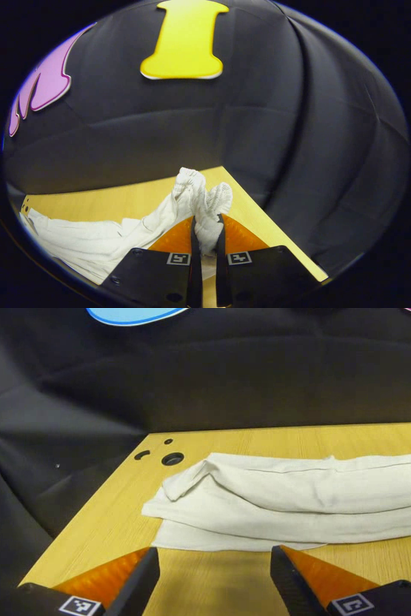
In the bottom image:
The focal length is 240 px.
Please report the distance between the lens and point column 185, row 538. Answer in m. Looks like 0.342 metres.
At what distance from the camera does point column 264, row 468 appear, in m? About 0.444 metres from the camera.
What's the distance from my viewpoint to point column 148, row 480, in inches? Approximately 19.8 inches.
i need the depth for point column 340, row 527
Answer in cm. About 27.9 centimetres from the camera.
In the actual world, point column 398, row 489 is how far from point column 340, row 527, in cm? Straight line: 13.2 centimetres.
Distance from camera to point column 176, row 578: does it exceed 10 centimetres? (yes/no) yes
